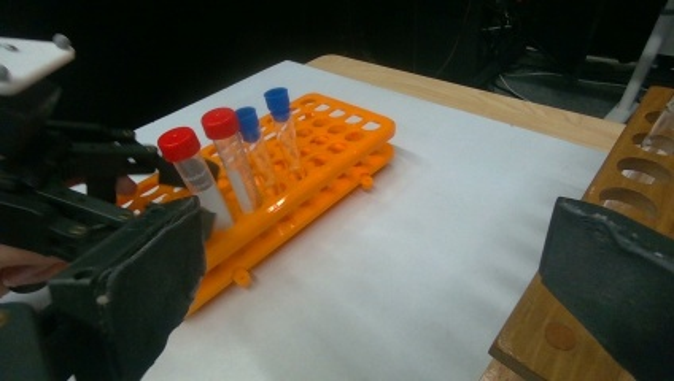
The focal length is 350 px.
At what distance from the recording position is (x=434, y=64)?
151.0 cm

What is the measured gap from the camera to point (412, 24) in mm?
1443

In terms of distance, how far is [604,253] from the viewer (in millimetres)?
69

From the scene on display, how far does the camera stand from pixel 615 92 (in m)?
1.552

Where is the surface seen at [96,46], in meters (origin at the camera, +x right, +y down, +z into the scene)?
(-0.563, -0.336, 0.803)

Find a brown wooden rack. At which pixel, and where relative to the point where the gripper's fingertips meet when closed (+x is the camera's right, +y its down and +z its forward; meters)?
[635,159], offset (0.154, -0.023, 0.074)

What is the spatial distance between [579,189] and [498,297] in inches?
5.40

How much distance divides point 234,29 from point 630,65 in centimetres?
188.7

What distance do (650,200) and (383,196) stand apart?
7.30 inches

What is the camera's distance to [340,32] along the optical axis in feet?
5.073

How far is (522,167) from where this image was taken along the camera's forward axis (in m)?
0.320

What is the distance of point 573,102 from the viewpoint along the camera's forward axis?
1541mm

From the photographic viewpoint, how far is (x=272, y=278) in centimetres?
26.2

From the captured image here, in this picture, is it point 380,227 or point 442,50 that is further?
point 442,50

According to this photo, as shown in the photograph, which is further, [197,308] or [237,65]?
[237,65]

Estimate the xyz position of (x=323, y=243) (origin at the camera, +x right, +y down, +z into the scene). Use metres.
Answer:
(-0.011, 0.044, 0.282)

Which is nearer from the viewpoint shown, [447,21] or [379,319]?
[379,319]

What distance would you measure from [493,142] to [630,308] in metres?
0.317
